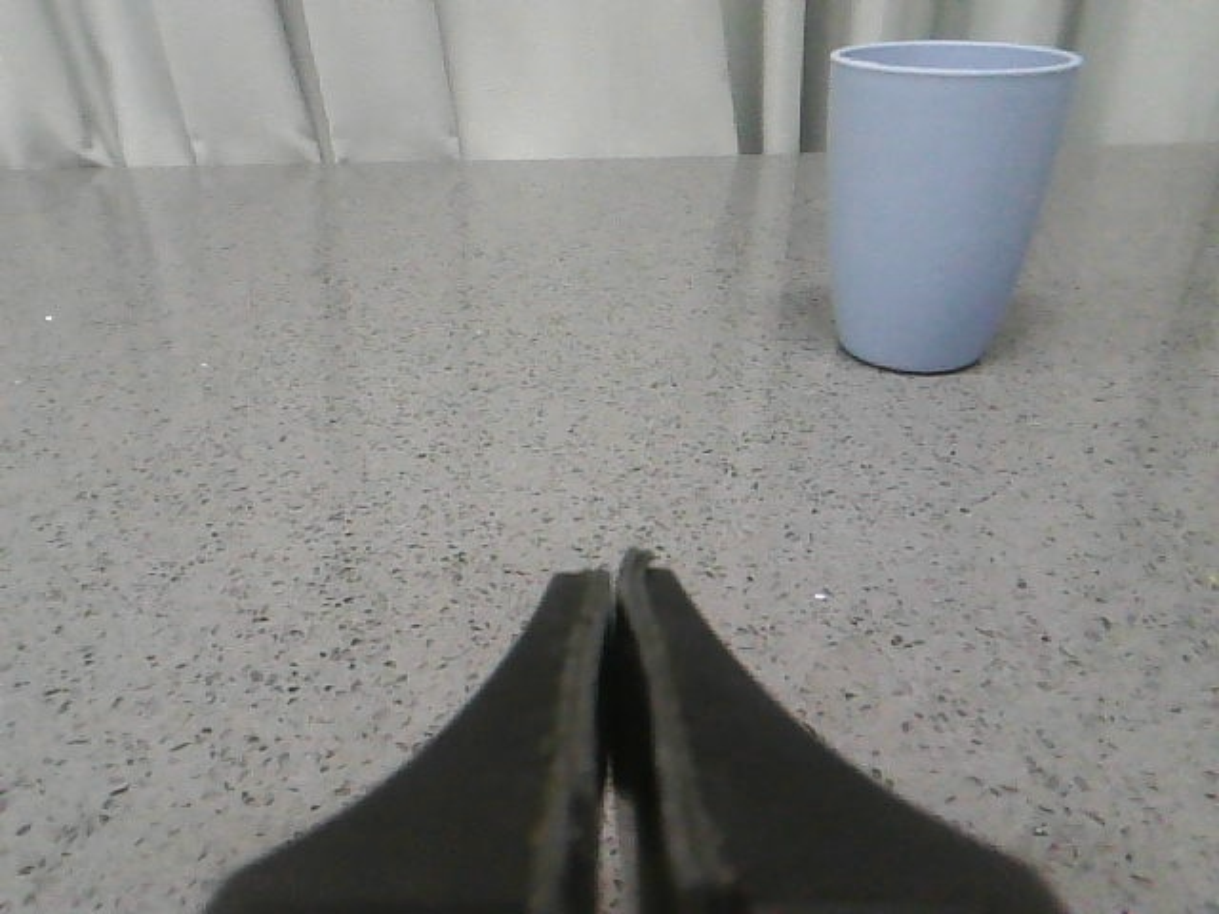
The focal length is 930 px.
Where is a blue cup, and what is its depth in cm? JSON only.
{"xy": [945, 128], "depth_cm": 28.6}
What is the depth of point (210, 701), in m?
0.202
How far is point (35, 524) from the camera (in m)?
0.263
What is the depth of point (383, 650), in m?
0.215
